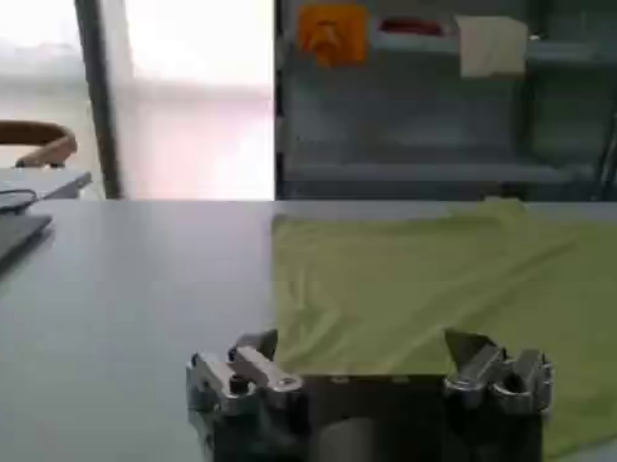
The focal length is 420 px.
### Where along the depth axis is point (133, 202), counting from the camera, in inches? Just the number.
25.3

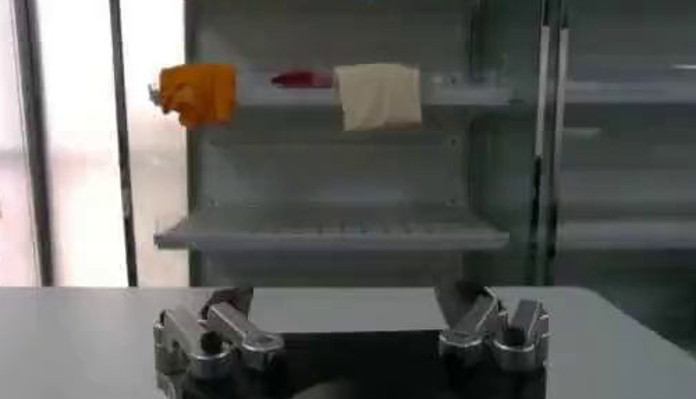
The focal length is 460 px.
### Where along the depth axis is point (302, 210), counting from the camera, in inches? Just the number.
55.8

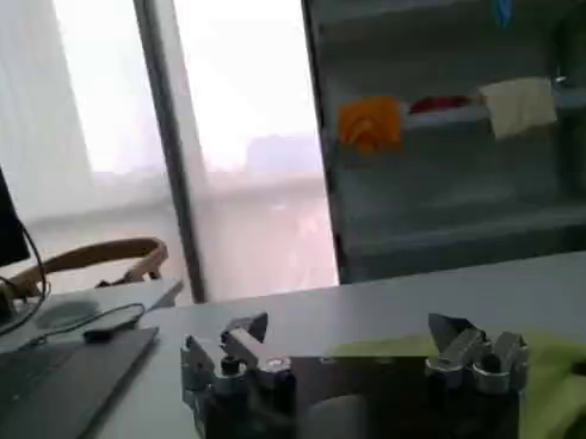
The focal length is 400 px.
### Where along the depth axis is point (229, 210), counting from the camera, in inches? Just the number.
72.8

